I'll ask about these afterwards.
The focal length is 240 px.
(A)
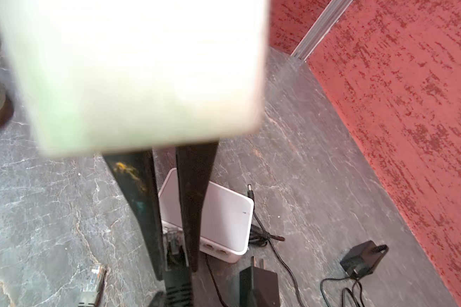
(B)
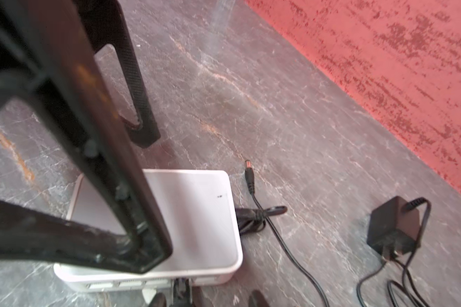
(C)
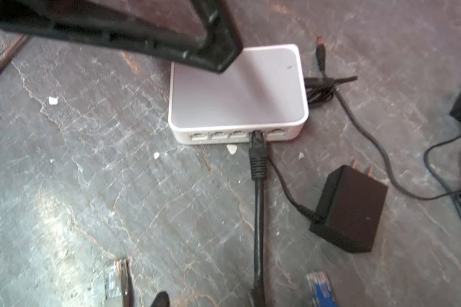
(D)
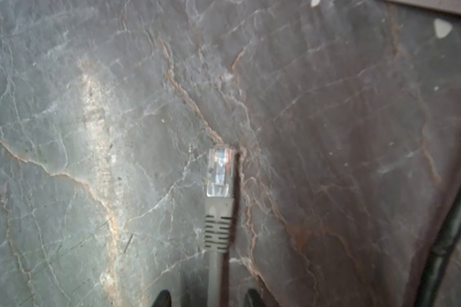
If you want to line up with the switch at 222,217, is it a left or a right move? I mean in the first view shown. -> For the switch at 222,217, it's right.
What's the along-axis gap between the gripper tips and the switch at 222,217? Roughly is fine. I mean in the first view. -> Close to 144 mm.
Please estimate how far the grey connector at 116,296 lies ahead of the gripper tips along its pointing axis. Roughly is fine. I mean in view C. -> Approximately 41 mm.
